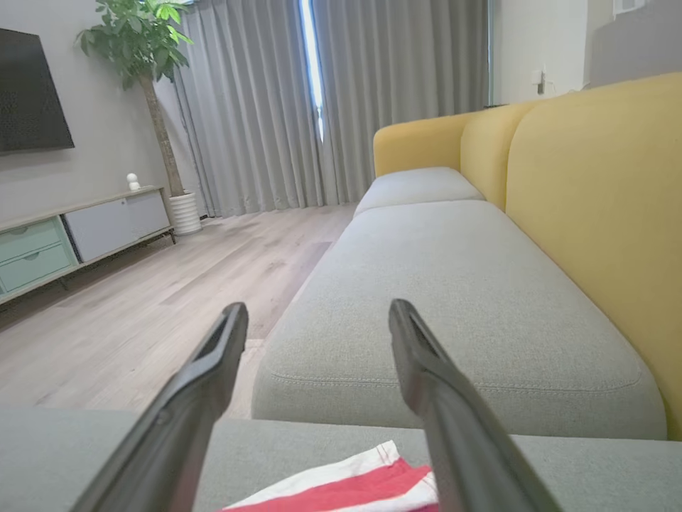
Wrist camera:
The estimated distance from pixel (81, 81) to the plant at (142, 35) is 2 ft.
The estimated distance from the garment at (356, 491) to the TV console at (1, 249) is 7 ft.
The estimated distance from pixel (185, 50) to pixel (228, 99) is 2 ft.
